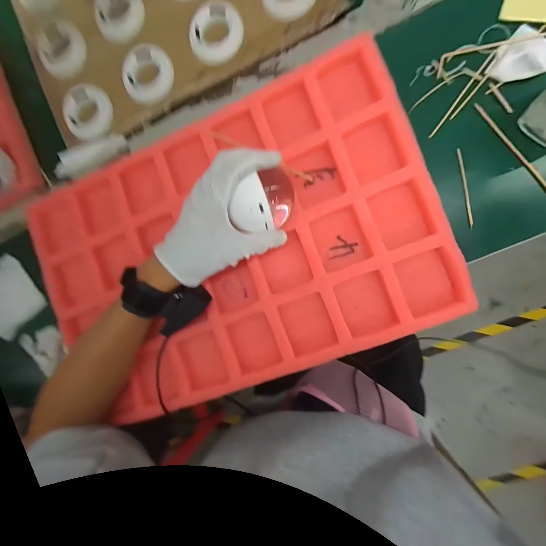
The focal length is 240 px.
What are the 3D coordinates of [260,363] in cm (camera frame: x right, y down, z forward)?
(-1.5, 10.9, 28.9)

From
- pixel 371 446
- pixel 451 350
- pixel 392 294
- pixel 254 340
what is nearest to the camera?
pixel 392 294

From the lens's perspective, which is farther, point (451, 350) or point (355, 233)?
point (451, 350)

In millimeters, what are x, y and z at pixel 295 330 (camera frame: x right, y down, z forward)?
(27, 69, 288)

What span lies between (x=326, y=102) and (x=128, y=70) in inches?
10.54

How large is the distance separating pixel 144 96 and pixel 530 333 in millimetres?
1423

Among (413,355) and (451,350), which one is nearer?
(413,355)

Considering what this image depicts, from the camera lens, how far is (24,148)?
38.0cm

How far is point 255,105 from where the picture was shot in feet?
0.956

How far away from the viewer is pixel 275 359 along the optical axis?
0.287m

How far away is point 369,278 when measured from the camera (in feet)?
0.917

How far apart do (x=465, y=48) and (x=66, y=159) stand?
1.733 ft

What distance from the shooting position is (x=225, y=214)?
235mm

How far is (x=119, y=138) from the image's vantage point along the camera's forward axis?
327 mm

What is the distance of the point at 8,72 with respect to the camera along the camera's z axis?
37.5 cm

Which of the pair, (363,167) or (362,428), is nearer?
(363,167)

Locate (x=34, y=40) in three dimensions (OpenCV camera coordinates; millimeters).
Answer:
(-340, -331, 344)

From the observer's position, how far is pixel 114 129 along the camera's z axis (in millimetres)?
327

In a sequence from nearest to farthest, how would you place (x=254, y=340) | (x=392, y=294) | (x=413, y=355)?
(x=392, y=294) → (x=254, y=340) → (x=413, y=355)

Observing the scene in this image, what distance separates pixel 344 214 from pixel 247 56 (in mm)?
253

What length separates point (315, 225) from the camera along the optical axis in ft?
0.918

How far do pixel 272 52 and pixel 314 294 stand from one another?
31.9 cm

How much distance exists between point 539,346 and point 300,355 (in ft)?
3.929
